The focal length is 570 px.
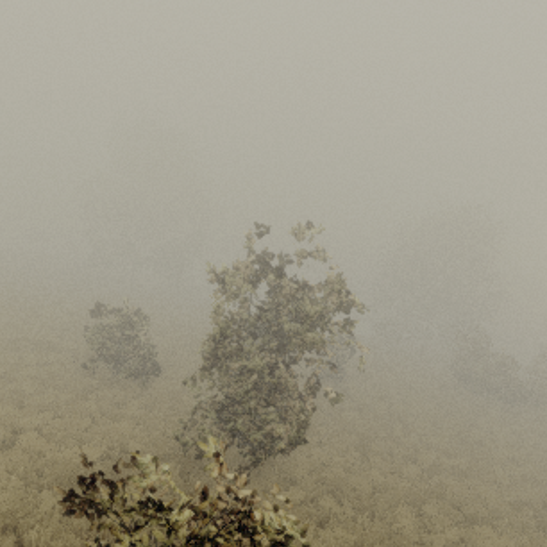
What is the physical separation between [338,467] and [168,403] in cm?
602

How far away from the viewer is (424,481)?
19086 millimetres

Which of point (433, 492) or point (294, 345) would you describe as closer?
point (294, 345)

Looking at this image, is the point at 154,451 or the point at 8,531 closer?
the point at 8,531

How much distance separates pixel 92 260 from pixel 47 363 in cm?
3498

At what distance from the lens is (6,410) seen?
15.5 m

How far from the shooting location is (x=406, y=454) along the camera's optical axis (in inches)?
821

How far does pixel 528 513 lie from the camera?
700 inches

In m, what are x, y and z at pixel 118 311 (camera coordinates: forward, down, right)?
(21.84, 1.45, -5.89)

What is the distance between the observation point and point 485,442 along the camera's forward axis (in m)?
24.9

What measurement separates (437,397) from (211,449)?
2919 cm

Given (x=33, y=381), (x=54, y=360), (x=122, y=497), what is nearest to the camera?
(x=122, y=497)

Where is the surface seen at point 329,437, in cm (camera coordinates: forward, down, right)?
(2098, 588, 203)

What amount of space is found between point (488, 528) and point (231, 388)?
7662 millimetres

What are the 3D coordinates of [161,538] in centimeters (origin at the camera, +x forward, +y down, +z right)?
(618, 280, -118)

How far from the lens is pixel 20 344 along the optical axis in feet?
76.8

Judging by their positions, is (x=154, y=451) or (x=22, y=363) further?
(x=22, y=363)

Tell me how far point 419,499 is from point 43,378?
12.8 m

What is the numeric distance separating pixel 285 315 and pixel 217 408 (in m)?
2.98

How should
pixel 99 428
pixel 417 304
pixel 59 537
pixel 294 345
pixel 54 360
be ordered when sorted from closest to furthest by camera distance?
pixel 59 537 < pixel 294 345 < pixel 99 428 < pixel 54 360 < pixel 417 304
